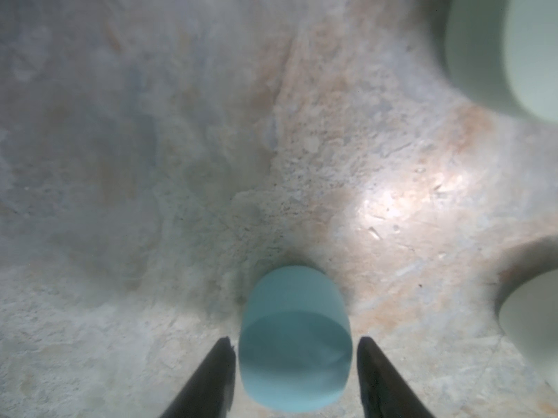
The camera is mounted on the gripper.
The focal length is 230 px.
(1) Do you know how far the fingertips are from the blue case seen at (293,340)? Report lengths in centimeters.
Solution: 2.3 centimeters
